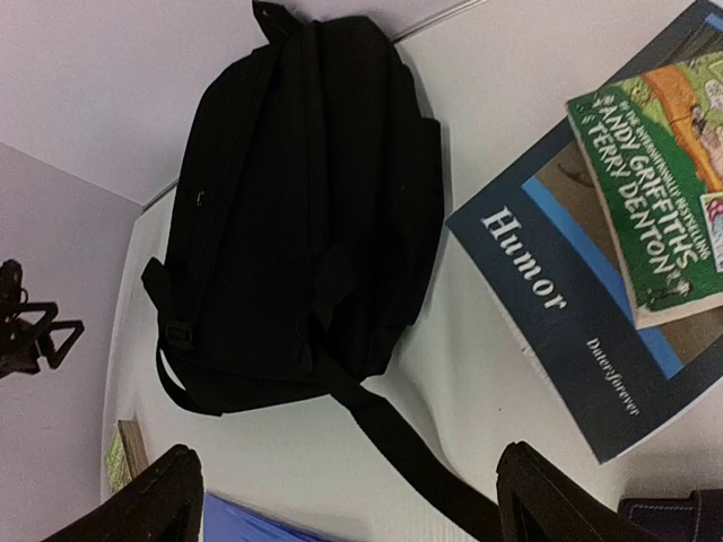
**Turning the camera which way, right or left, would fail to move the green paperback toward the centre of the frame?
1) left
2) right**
1

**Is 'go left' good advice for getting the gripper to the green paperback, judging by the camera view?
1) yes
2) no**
2

